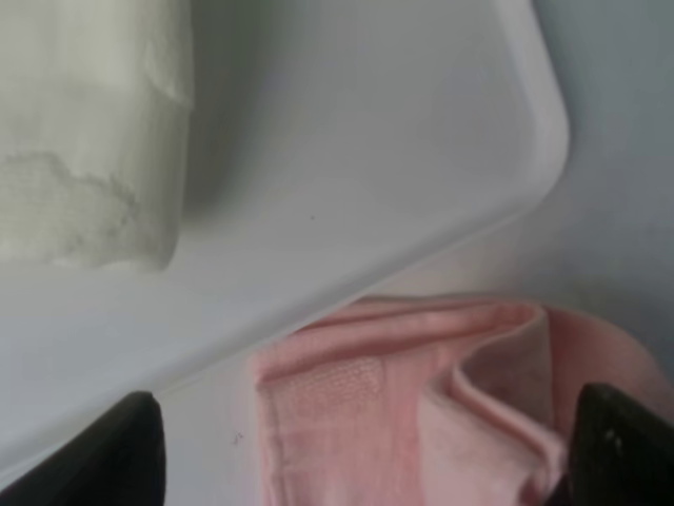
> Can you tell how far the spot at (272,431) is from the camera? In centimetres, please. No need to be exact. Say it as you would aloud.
twenty-six centimetres
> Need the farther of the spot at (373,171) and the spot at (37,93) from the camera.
the spot at (373,171)
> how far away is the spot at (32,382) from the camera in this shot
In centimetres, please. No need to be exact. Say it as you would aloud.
twenty-three centimetres
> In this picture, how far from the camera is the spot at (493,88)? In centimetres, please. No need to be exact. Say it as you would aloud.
twenty-seven centimetres
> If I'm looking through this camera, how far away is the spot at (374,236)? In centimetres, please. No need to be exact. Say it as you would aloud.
twenty-six centimetres
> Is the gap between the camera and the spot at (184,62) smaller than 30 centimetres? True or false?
true
